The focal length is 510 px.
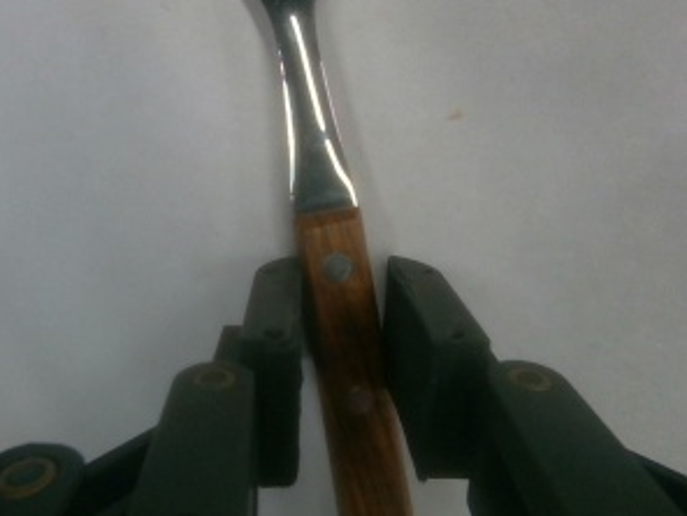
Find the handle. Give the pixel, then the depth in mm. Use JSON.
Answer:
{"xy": [342, 287], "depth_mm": 86}

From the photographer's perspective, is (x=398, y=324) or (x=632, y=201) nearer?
(x=398, y=324)

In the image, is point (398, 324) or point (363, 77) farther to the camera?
point (363, 77)

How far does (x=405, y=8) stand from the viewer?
10.6 cm

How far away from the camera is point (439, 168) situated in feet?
0.362

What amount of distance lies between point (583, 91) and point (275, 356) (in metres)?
0.089

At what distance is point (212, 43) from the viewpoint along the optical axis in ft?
0.335

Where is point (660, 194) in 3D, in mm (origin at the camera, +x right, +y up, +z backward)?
(69, 14, -116)

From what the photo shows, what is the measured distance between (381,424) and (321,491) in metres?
0.042

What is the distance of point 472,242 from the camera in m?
0.113

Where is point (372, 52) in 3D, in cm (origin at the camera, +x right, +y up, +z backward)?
(0.6, 4.3, -10.6)

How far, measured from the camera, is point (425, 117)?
4.28 inches

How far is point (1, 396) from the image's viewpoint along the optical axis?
0.352 feet

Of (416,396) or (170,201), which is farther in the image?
(170,201)

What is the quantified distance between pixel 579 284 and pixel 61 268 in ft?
0.374

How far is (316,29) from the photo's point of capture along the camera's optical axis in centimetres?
10.4

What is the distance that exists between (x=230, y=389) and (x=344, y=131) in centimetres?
6.4

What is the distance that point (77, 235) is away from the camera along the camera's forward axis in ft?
0.341
